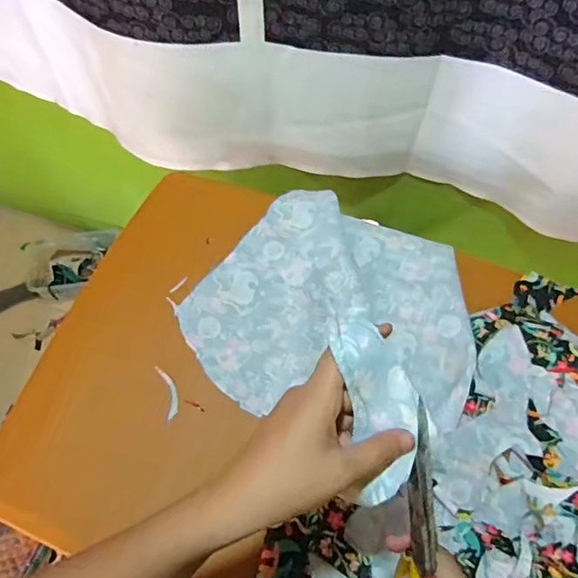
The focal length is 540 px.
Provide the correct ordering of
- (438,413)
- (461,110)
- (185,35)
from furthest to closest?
(461,110) → (185,35) → (438,413)

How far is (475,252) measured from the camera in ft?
3.003

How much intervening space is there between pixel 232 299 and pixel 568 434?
1.339 feet

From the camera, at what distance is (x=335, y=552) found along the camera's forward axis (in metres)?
0.515

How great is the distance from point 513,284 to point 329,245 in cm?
23.7

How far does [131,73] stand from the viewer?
0.739 metres

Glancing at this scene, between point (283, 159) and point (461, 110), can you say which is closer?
point (461, 110)

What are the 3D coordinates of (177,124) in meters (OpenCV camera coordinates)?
(-0.167, -0.247, 0.800)

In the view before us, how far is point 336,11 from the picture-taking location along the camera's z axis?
596 millimetres

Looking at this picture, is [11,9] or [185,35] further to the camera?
[11,9]

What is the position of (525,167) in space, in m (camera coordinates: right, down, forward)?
(0.337, -0.173, 0.764)

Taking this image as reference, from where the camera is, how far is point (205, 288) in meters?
0.661

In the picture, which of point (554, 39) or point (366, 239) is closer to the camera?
point (554, 39)

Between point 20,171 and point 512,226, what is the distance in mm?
1110

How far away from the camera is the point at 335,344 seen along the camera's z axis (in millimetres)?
320

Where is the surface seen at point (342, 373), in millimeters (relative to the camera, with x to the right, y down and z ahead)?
(31, 49, 315)

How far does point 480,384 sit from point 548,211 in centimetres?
33.8

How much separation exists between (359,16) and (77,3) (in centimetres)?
34.7

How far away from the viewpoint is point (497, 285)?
2.212 feet

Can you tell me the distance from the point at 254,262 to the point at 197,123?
0.863 ft

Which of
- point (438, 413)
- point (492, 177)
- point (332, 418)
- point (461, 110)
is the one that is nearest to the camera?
point (332, 418)

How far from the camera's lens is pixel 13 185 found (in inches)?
52.17

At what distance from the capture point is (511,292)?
667 mm
